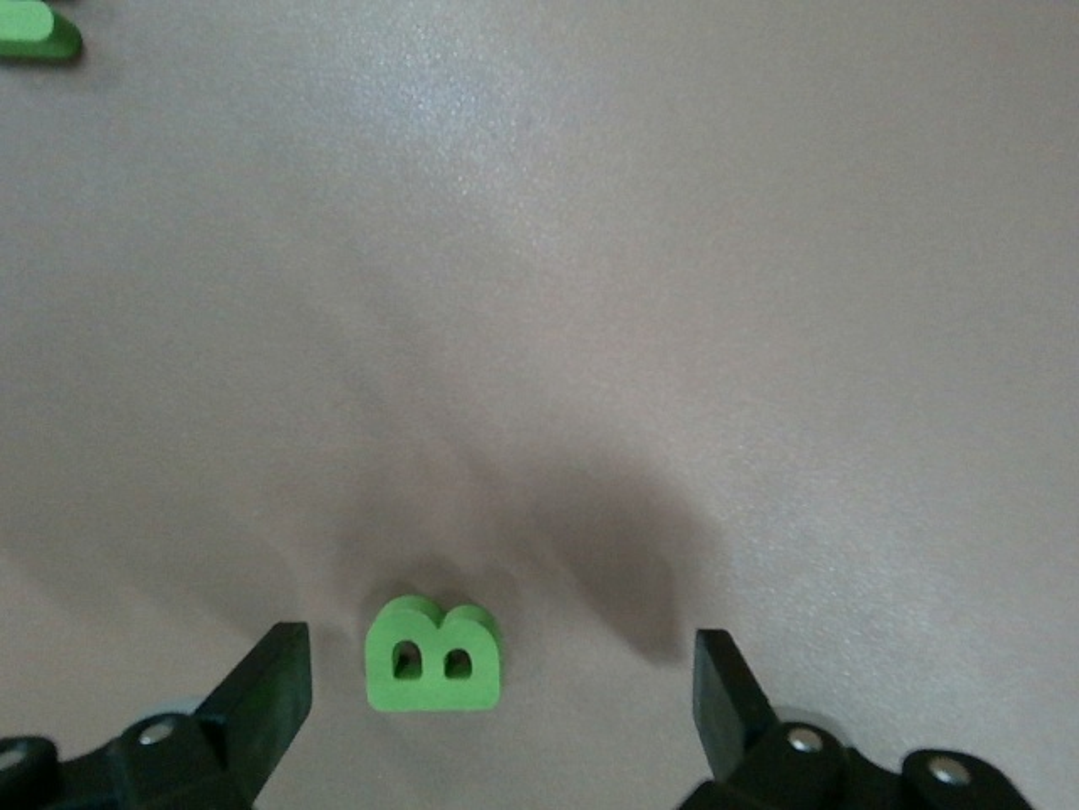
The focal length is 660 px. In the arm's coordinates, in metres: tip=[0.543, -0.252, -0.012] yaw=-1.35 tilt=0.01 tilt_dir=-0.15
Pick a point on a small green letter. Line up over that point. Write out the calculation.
Small green letter: at (432, 658)
Going straight down, the gripper lands at: (503, 659)
Offset right in the image ≈ -0.016 m
Offset up in the image ≈ 0.006 m
Image right, in the arm's axes = (cos(yaw), sin(yaw)) = (cos(-1.35), sin(-1.35)) = (0.219, -0.976)
Image up, in the arm's axes = (-sin(yaw), cos(yaw)) = (0.976, 0.219)
Move = offset right × image right + offset up × image up = -0.016 × (0.219, -0.976) + 0.006 × (0.976, 0.219) = (0.002, 0.017) m
Target = tip + move = (0.543, -0.252) + (0.002, 0.017) = (0.545, -0.235) m
Distance to move = √(0.002² + 0.017²) = 0.017 m
Lined up already (within 0.02 m)? 0.017 < 0.02, so yes
